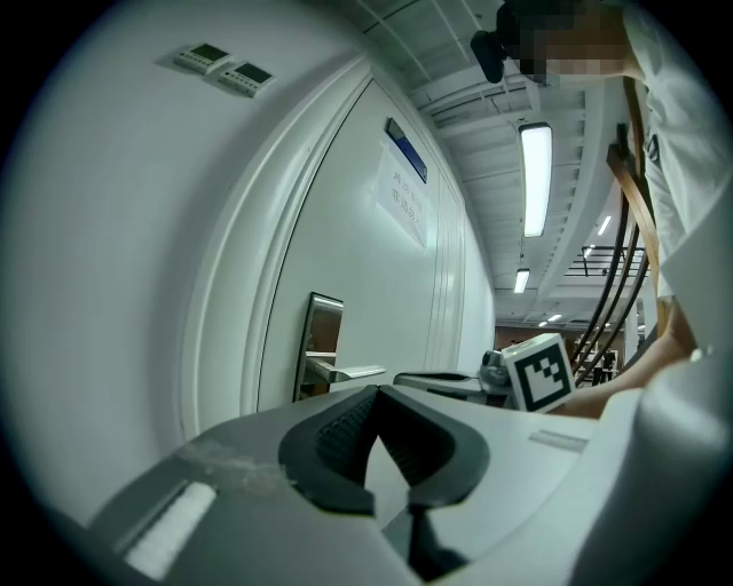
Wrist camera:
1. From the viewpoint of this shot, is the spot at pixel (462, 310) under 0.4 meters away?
no
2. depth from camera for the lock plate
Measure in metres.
about 0.294 meters
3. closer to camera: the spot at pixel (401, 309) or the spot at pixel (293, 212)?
the spot at pixel (293, 212)
